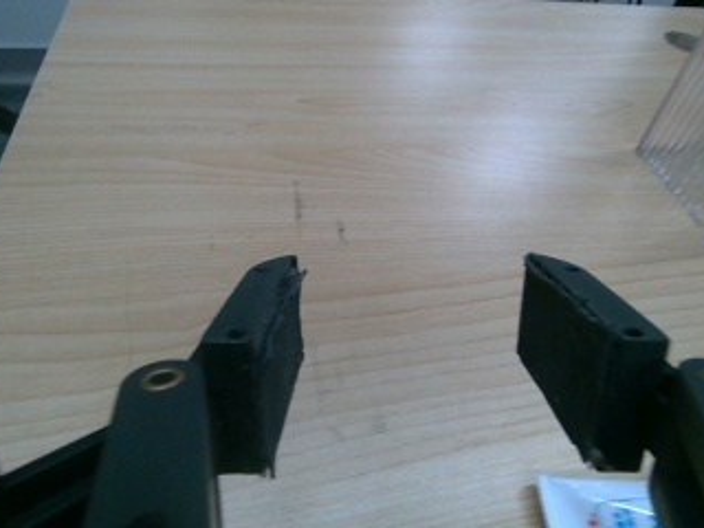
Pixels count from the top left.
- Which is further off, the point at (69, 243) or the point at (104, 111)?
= point at (104, 111)
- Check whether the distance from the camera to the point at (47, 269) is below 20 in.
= Yep.
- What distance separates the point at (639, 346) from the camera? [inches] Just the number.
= 2.7
